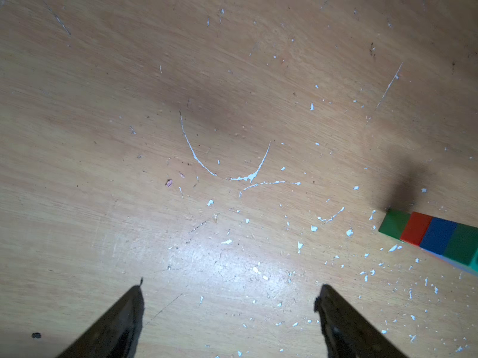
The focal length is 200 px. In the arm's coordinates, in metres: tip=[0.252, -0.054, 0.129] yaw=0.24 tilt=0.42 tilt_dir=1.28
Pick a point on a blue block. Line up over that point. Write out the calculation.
Blue block: pixel (441, 228)
Spot straight below the gripper: (198, 217)
Offset right in the picture ≈ 0.222 m
Offset up in the picture ≈ -0.004 m
Picture right, in the arm's axes = (cos(yaw), sin(yaw)) = (cos(0.24), sin(0.24)) = (0.971, 0.238)
Picture up, in the arm's axes = (-sin(yaw), cos(yaw)) = (-0.238, 0.971)
Move = offset right × picture right + offset up × picture up = 0.222 × (0.971, 0.238) + (-0.004) × (-0.238, 0.971) = (0.217, 0.049) m
Goal = tip + move = (0.252, -0.054) + (0.217, 0.049) = (0.469, -0.005) m
Distance to move = √(0.217² + 0.049²) = 0.222 m
Lined up before moving (within 0.02 m)? 0.222 ≥ 0.02, so no
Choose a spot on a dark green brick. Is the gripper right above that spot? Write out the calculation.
Dark green brick: pixel (395, 220)
Spot straight below the gripper: (198, 217)
Offset right in the picture ≈ 0.236 m
Offset up in the picture ≈ -0.013 m
Picture right, in the arm's axes = (cos(yaw), sin(yaw)) = (cos(0.24), sin(0.24)) = (0.971, 0.238)
Picture up, in the arm's axes = (-sin(yaw), cos(yaw)) = (-0.238, 0.971)
Move = offset right × picture right + offset up × picture up = 0.236 × (0.971, 0.238) + (-0.013) × (-0.238, 0.971) = (0.232, 0.044) m
Goal = tip + move = (0.252, -0.054) + (0.232, 0.044) = (0.484, -0.010) m
Distance to move = √(0.232² + 0.044²) = 0.236 m
Lined up (within 0.02 m)? 0.236 ≥ 0.02, so no
